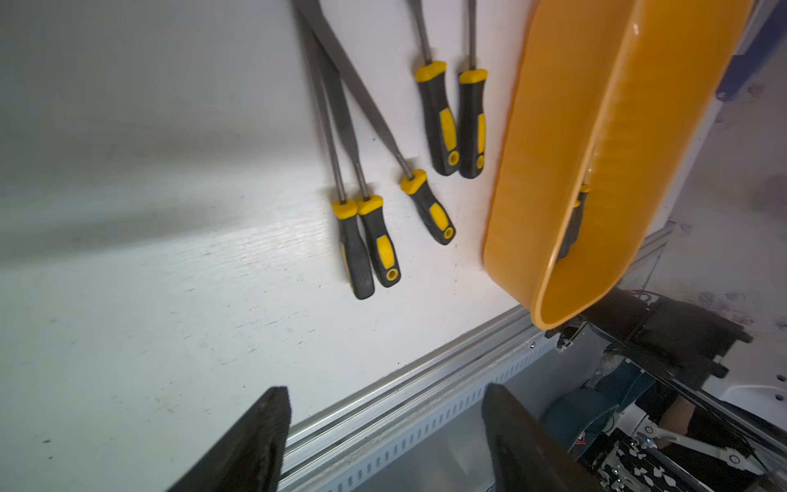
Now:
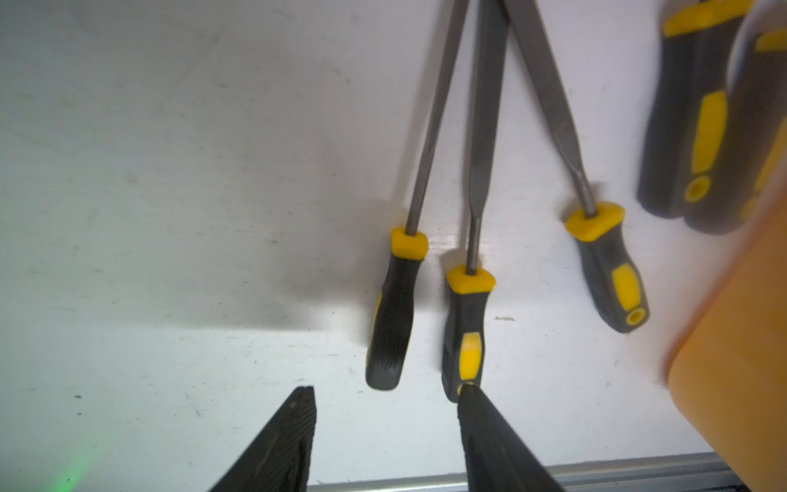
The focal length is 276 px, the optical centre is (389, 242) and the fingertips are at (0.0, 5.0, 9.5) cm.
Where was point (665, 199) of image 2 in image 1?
[442, 165]
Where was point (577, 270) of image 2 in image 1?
[416, 215]
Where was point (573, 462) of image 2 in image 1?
[455, 337]
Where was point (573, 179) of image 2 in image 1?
[397, 159]
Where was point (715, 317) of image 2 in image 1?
[491, 222]
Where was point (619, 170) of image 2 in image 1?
[419, 153]
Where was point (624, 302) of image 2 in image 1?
[440, 225]
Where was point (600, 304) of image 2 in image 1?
[431, 231]
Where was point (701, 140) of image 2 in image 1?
[446, 134]
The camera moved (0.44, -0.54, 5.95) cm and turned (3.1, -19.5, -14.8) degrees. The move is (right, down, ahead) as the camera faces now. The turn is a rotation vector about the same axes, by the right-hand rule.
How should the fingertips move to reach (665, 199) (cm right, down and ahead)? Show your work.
Same point in image 1: (442, 165)
Lens distortion: small
Without the rotation = (442, 165) rotated by (-3.1, 19.5, 14.8) degrees = (568, 202)
Parallax in x = 568 - 665 = -97 px
Pixels from centre = 568 - 389 = 179 px
Depth = (focal length * move right - pixels from centre * move ahead) / parallax = (276 * 0.44 - 179 * 5.95) / (-97) = (121.44 - 1065.05) / (-97) = -943.61 / (-97) = 9.7 cm
Right of the camera ~ 9.8 cm
Down from the camera ~ -1.4 cm
Offset = (right, down, depth) - fingertips = (9.8, -1.4, 9.7) - (0.0, 5.0, 9.5) = (9.8, -6.4, 0.2) cm
Between the fingers? no
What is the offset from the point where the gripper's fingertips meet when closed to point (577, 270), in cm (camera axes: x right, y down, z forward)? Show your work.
Same point in image 1: (416, 215)
Lens distortion: small
Without the rotation = (416, 215) rotated by (-3.1, 19.5, 14.8) degrees = (522, 250)
Parallax in x = 522 - 577 = -55 px
Pixels from centre = 522 - 389 = 133 px
Depth = (focal length * move right - pixels from centre * move ahead) / parallax = (276 * 0.44 - 133 * 5.95) / (-55) = (121.44 - 791.35) / (-55) = -669.91 / (-55) = 12.2 cm
Right of the camera = (x - centre x) * depth / focal length = (577 - 389) * 12.2 / 276 = 8.3 cm
Down from the camera = (y - centre y) * depth / focal length = (270 - 242) * 12.2 / 276 = 1.2 cm
Offset = (right, down, depth) - fingertips = (8.3, 1.2, 12.2) - (0.0, 5.0, 9.5) = (8.3, -3.8, 2.7) cm
Between the fingers? no
